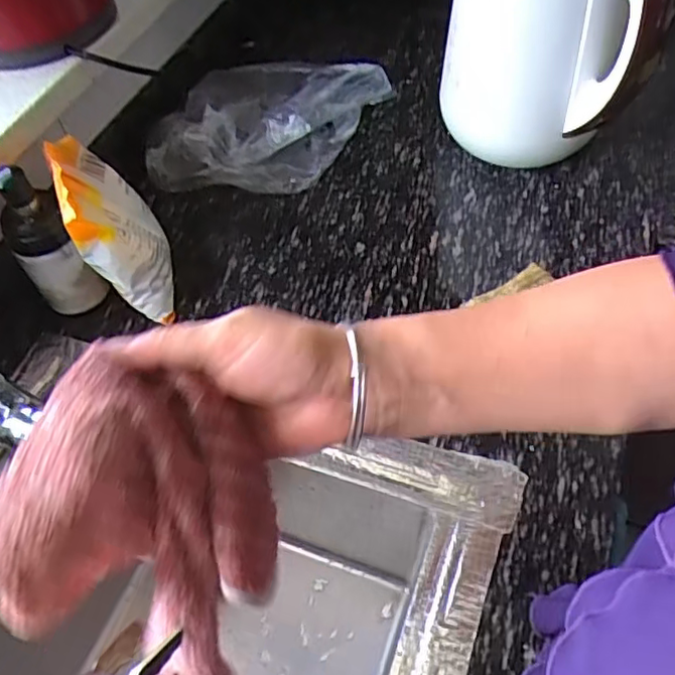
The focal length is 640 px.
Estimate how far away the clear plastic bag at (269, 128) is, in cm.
72.7
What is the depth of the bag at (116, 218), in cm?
59.0
